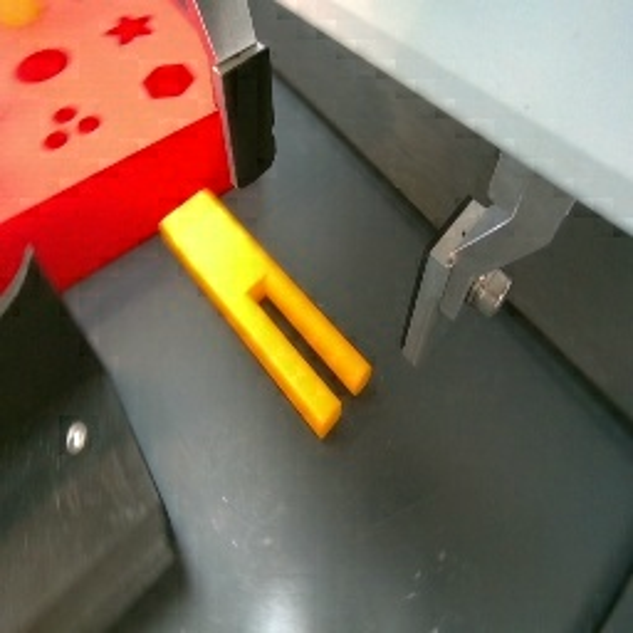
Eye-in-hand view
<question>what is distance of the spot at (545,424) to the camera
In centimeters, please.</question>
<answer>Approx. 20.4 centimeters</answer>
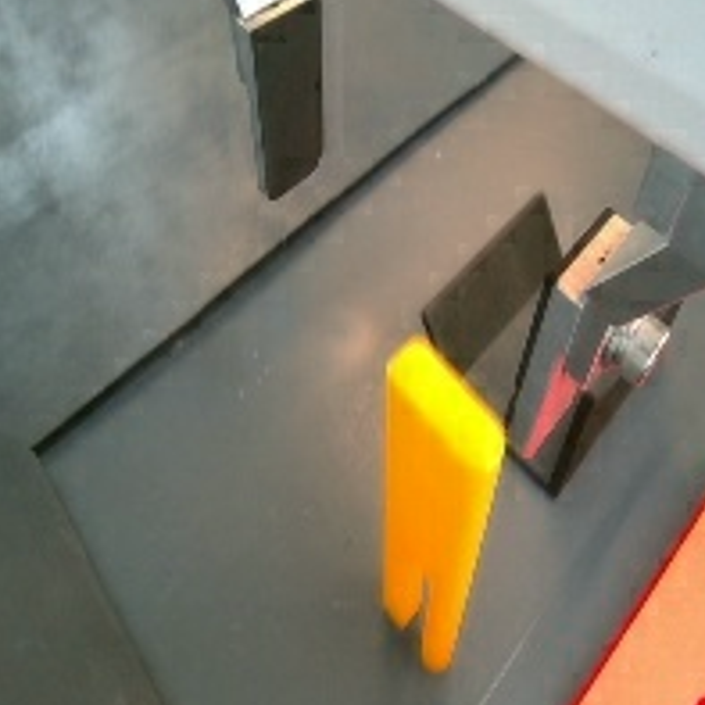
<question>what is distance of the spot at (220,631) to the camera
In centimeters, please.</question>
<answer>Approx. 28.3 centimeters</answer>
